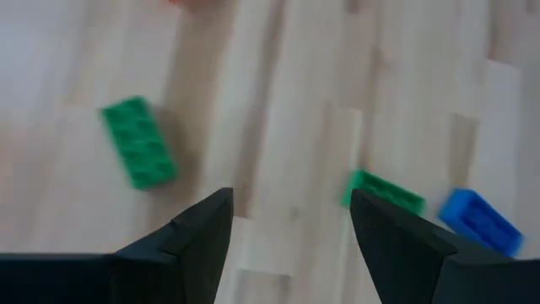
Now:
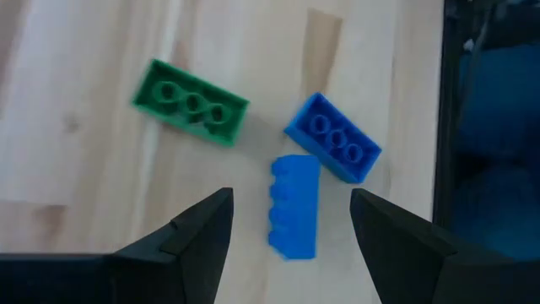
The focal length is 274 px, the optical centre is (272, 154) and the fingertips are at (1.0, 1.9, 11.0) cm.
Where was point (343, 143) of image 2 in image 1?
[492, 230]
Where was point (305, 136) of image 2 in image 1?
[464, 225]
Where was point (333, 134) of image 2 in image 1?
[484, 222]
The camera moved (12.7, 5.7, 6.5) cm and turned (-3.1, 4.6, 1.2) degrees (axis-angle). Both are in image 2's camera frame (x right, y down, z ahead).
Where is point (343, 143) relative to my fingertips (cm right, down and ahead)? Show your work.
Same point in image 1: (492, 230)
Lens distortion: small
Without the rotation = (492, 230) rotated by (3.1, -4.6, -1.2) degrees = (457, 206)
Parallax in x = 457 - 343 = 114 px
Pixels from centre = 457 - 272 = 185 px
Depth = (focal length × move right - pixels from centre × move ahead) / parallax = (274 × 12.7 - 185 × 6.5) / 114 = (3479.8 - 1202.5) / 114 = 2277.3 / 114 = 20.0 cm
Right of the camera = (x - centre x) × depth / focal length = (343 - 272) × 20.0 / 274 = 5.2 cm
Down from the camera = (y - centre y) × depth / focal length = (143 - 154) × 20.0 / 274 = -0.8 cm
From the fingertips = (right, down, depth) - fingertips = (5.2, -0.8, 20.0) - (1.0, 1.9, 11.0) = (4.2, -2.7, 9.0) cm
Between the fingers? no
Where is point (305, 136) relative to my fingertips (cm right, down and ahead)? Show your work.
Same point in image 1: (464, 225)
Lens distortion: small
Without the rotation = (464, 225) rotated by (3.1, -4.6, -1.2) degrees = (432, 203)
Parallax in x = 432 - 305 = 127 px
Pixels from centre = 432 - 272 = 160 px
Depth = (focal length × move right - pixels from centre × move ahead) / parallax = (274 × 12.7 - 160 × 6.5) / 127 = (3479.8 - 1040) / 127 = 2439.8 / 127 = 19.2 cm
Right of the camera = (x - centre x) × depth / focal length = (305 - 272) × 19.2 / 274 = 2.3 cm
Down from the camera = (y - centre y) × depth / focal length = (136 - 154) × 19.2 / 274 = -1.3 cm
From the fingertips = (right, down, depth) - fingertips = (2.3, -1.3, 19.2) - (1.0, 1.9, 11.0) = (1.3, -3.2, 8.2) cm
Between the fingers? no
